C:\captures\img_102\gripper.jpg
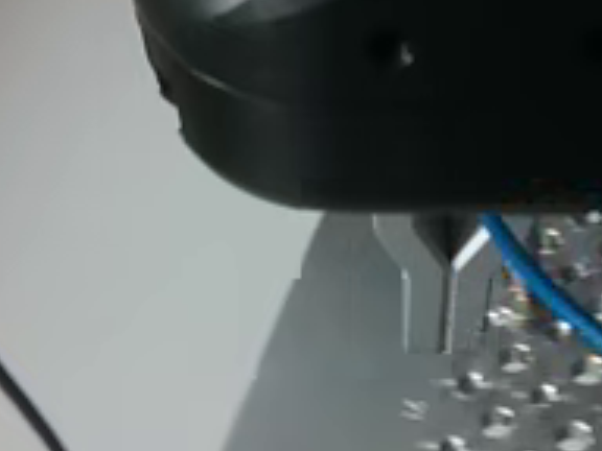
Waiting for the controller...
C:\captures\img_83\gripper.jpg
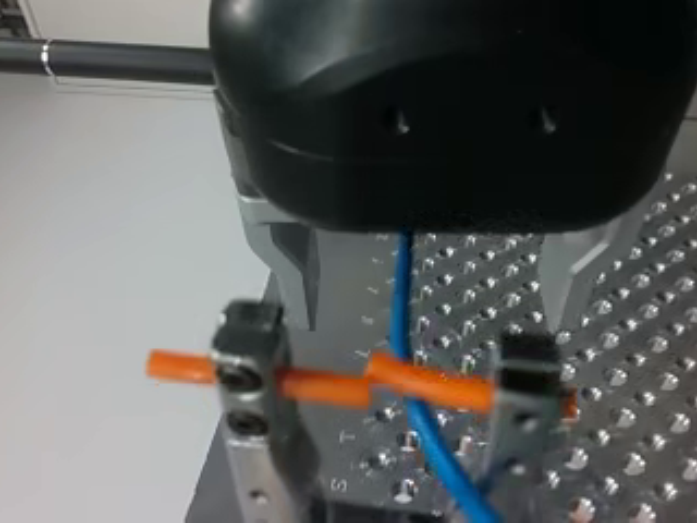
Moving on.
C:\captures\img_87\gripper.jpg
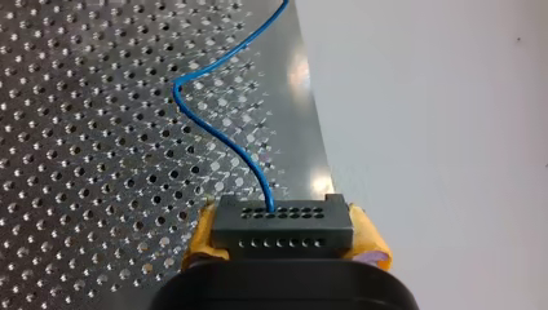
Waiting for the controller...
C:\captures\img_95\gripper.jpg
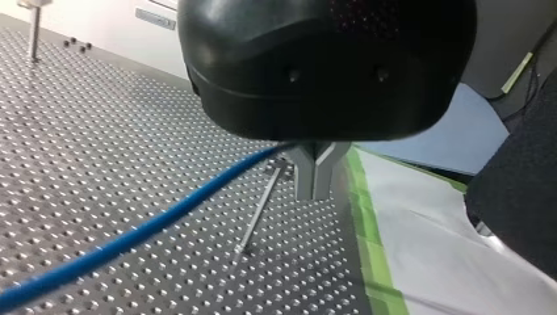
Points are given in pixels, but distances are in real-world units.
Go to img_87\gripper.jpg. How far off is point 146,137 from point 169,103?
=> 39 mm
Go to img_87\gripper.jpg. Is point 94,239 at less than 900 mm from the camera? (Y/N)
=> Y
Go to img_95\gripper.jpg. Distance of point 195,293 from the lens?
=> 371 mm
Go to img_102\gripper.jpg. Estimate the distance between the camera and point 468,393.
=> 254 mm
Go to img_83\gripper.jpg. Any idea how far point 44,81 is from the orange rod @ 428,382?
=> 2186 mm
